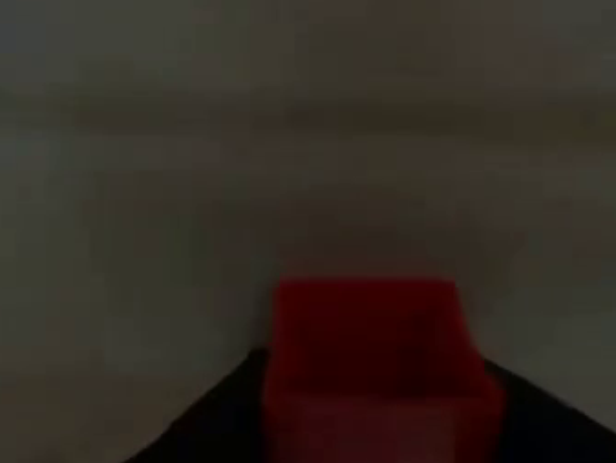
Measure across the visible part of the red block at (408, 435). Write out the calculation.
Actual size ≈ 3.1 cm
Opposite edges: (265, 435), (496, 435)
Apparent size = 496 - 265 = 231 px
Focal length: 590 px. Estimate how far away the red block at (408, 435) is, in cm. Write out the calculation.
Depth = focal length · actual size / apparent size = 590 · 3.1 / 231 = 7.9 cm
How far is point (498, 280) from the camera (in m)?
0.10
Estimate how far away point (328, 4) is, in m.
0.09
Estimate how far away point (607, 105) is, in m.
0.09
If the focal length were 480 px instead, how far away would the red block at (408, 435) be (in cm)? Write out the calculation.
Depth = focal length · actual size / apparent size = 480 · 3.1 / 231 = 6.4 cm
